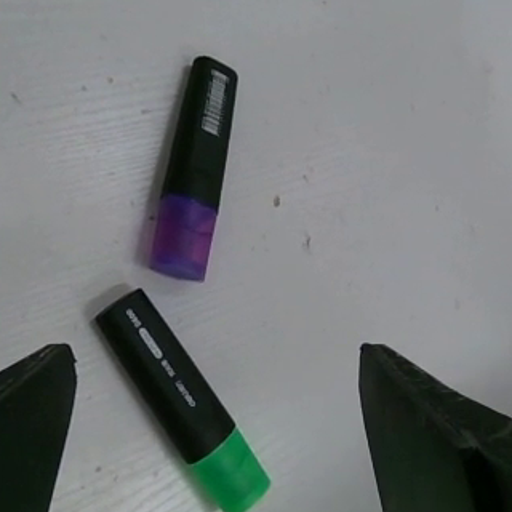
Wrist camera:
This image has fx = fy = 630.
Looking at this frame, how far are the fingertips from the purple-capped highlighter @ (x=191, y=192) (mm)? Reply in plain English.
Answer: The separation between the fingertips and the purple-capped highlighter @ (x=191, y=192) measures 133 millimeters.
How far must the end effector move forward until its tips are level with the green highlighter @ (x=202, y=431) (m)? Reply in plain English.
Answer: The axial distance from the jaws to the green highlighter @ (x=202, y=431) is 0.035 meters.
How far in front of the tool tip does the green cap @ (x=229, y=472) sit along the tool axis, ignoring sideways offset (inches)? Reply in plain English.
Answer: Projected onto the approach axis, the distance from the fingertips to the green cap @ (x=229, y=472) comes to 0.9 inches.
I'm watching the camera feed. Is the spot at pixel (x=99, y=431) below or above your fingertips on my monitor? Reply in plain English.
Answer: The spot at pixel (x=99, y=431) appears below the fingertips in the picture.
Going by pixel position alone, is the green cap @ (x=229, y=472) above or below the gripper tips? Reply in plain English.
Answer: In the picture, the green cap @ (x=229, y=472) is below the gripper tips.
